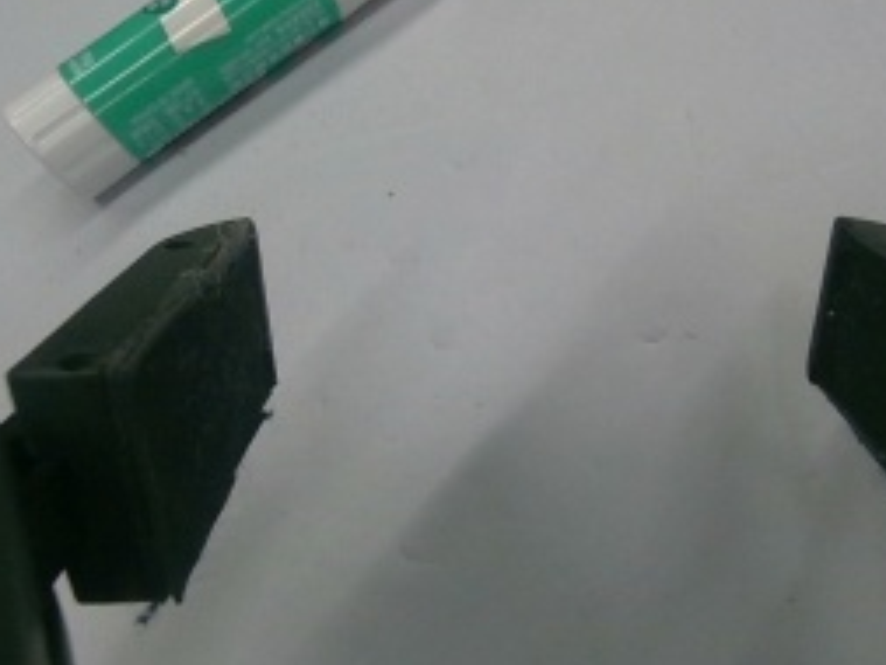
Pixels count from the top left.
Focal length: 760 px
Does the white cap @ [85, 155] have to move left or right to be centred horizontally in the picture?
Answer: Right.
Can you tell me if the white cap @ [85, 155] is too wide for a gripper that opens to 0.03 metres?
Answer: No.
